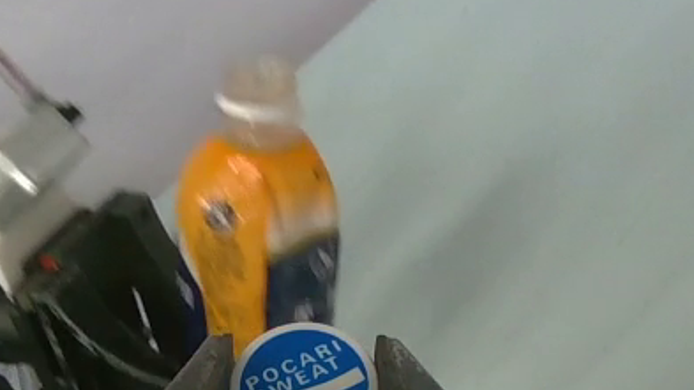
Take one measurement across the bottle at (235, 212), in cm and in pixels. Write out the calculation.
Physical size ≈ 6.3 cm
Edge pixels: (178, 232), (331, 181)
Size in pixels = √((331 − 178)² + (232 − 181)²) = 161 px
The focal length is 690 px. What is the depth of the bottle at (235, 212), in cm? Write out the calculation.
Depth = focal length × physical size ÷ size in pixels = 690 × 6.3 ÷ 161 = 27.0 cm
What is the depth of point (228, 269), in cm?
26.8
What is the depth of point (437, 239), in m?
0.54
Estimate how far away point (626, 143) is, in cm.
49.5
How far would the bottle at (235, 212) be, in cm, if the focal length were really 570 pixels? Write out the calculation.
Depth = focal length × physical size ÷ size in pixels = 570 × 6.3 ÷ 161 = 22.3 cm
